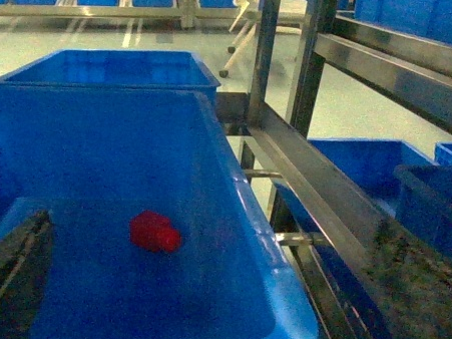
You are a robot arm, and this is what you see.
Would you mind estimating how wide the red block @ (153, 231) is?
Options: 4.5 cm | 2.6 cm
4.5 cm
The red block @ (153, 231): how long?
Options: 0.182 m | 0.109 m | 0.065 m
0.065 m
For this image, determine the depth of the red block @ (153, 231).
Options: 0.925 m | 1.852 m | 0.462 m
0.462 m
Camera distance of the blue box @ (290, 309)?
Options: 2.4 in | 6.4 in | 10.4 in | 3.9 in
6.4 in
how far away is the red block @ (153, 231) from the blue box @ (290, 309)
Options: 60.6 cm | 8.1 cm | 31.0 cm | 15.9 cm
31.0 cm
